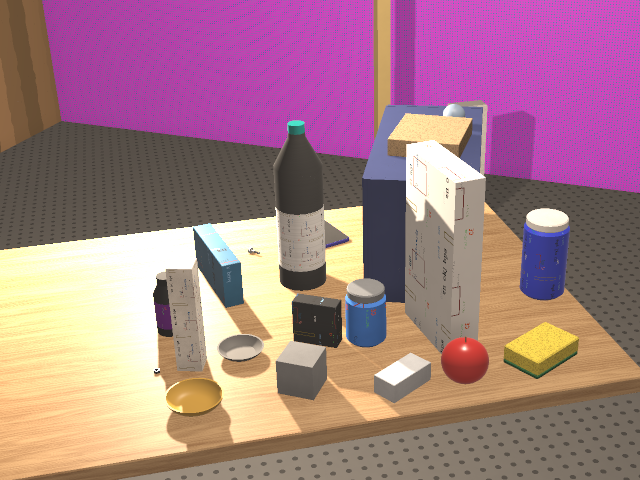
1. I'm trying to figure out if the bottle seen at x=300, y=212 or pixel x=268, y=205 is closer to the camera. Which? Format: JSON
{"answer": "bottle seen at x=300, y=212"}
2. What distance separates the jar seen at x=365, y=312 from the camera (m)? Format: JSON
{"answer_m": 1.55}
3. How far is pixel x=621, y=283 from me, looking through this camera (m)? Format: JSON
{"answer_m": 3.38}
